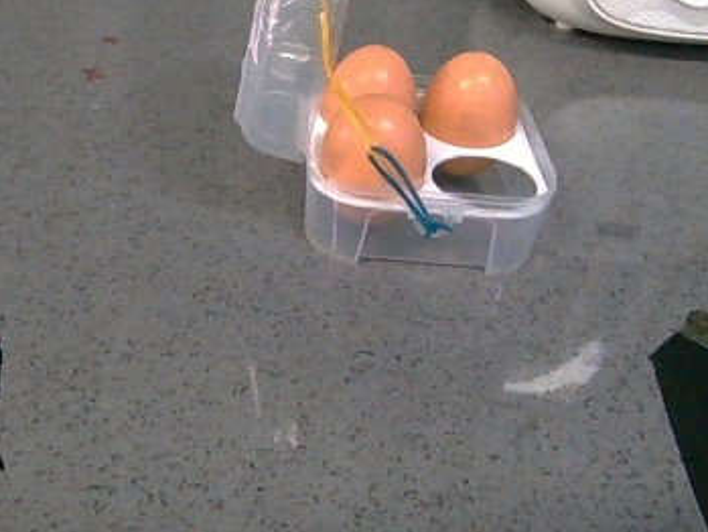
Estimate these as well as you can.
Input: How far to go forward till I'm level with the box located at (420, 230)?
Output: approx. 7.0 inches
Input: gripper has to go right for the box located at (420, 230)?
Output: yep
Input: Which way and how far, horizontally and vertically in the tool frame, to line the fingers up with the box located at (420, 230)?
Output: right 2.1 inches and down 4.1 inches
